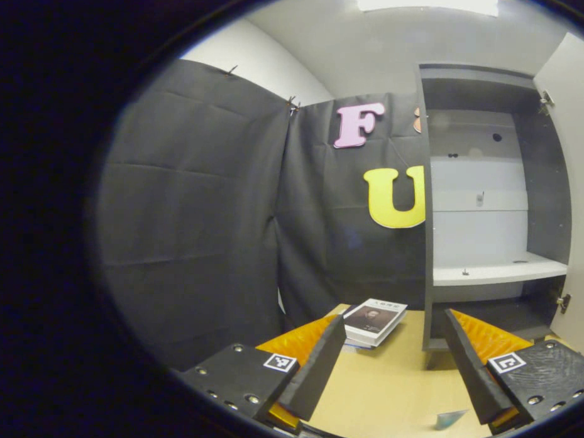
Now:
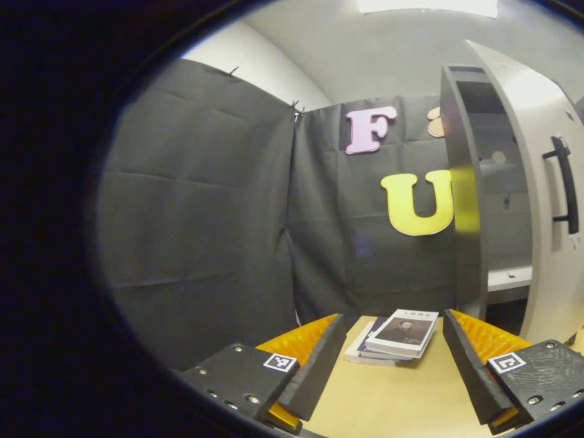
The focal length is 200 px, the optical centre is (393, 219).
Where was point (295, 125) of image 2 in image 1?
[290, 120]
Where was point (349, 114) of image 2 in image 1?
[339, 110]
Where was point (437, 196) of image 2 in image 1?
[416, 191]
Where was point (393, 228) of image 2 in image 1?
[372, 220]
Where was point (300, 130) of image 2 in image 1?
[294, 124]
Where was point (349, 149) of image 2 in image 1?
[337, 144]
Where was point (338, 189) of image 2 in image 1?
[324, 181]
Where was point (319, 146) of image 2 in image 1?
[310, 140]
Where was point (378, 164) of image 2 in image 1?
[362, 158]
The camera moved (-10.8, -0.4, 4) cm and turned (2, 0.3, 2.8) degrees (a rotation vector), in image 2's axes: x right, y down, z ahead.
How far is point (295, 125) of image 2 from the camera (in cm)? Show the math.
Same point in image 1: (290, 120)
Lens distortion: too large to triangulate
Depth by eye ≈ 108.9 cm
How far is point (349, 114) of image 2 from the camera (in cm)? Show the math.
Same point in image 1: (339, 110)
Lens distortion: too large to triangulate
Depth by eye ≈ 107.5 cm
